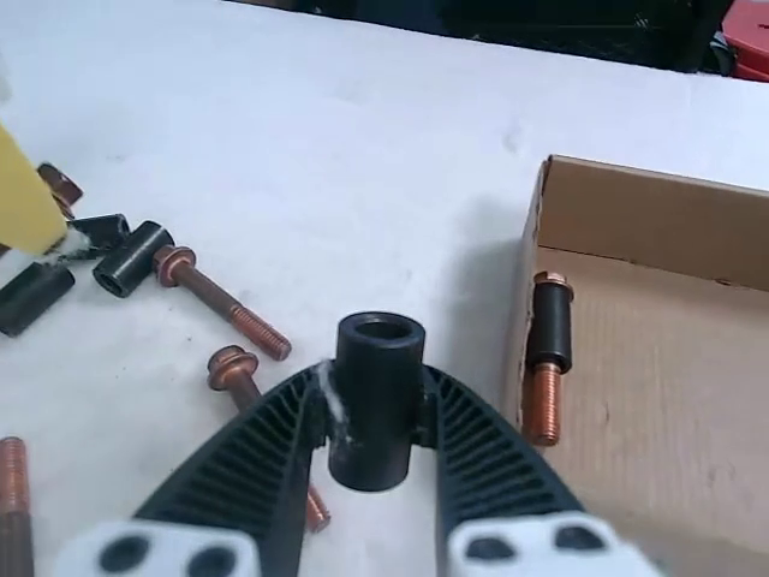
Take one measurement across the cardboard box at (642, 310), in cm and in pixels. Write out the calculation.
Actual size ≈ 15.5 cm
Edge pixels: (642, 171), (642, 545)
Size in pixels = 545 - 171 = 374 px
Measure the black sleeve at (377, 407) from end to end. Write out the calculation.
Actual size ≈ 4.2 cm
Edge pixels: (367, 311), (386, 489)
Size in pixels = sqrt((386 - 367)^2 + (489 - 311)^2) = 179 px
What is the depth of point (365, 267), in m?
0.284
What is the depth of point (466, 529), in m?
0.078
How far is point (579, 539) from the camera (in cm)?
7.8
